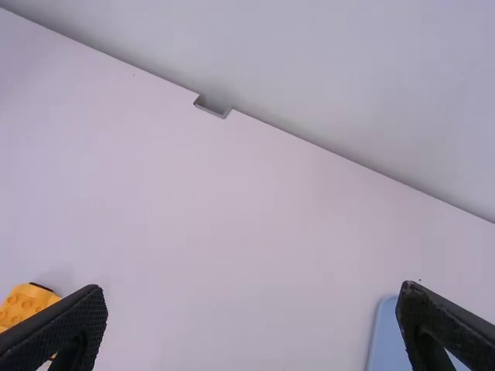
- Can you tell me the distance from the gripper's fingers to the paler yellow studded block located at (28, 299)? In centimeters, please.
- 33.8 cm
